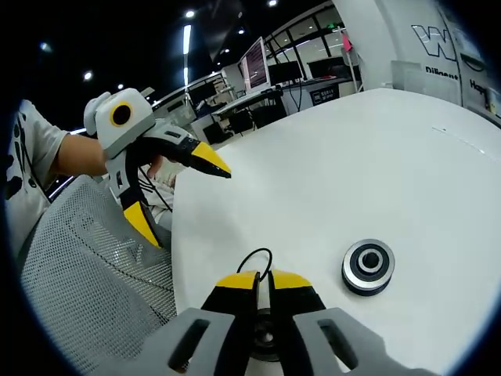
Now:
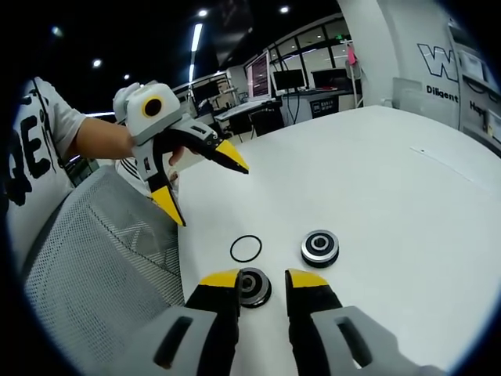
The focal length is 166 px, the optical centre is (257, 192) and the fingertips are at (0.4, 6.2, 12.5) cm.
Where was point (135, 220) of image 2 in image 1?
[121, 237]
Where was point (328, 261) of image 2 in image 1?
[379, 287]
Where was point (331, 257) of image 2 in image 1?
[384, 282]
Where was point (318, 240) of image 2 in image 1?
[367, 256]
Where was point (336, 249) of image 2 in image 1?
[390, 269]
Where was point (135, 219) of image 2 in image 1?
[122, 236]
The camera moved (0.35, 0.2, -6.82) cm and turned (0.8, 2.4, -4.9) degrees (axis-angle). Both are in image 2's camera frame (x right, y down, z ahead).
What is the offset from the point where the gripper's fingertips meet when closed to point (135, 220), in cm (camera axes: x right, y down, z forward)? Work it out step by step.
Same point in image 1: (121, 237)
Lens distortion: too large to triangulate
Depth ≈ 22.0 cm
Right of the camera ≈ -20.5 cm
Down from the camera ≈ 4.7 cm
Offset = (right, down, depth) - fingertips = (-20.5, 4.7, 22.0) - (0.4, 6.2, 12.5) = (-20.9, -1.5, 9.5) cm
Is that point where the fingertips would close? no
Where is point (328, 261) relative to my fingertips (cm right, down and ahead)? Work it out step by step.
Same point in image 1: (379, 287)
Lens distortion: too large to triangulate
Depth ≈ 14.9 cm
Right of the camera ≈ 7.3 cm
Down from the camera ≈ 7.1 cm
Offset = (right, down, depth) - fingertips = (7.3, 7.1, 14.9) - (0.4, 6.2, 12.5) = (6.9, 0.9, 2.4) cm
Is that point where the fingertips would close? no
